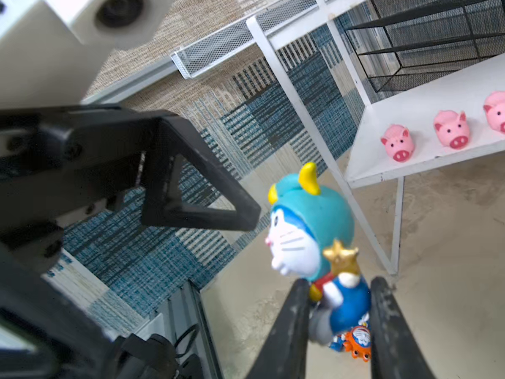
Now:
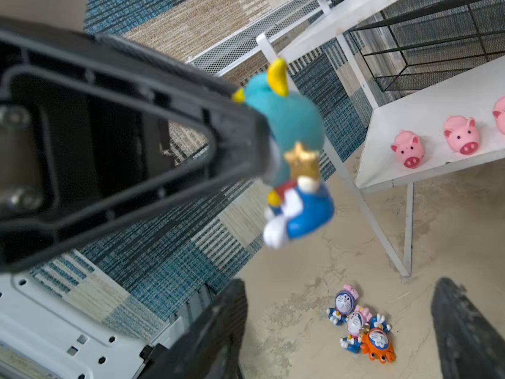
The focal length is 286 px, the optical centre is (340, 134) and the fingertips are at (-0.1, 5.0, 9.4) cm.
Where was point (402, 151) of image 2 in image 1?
[391, 144]
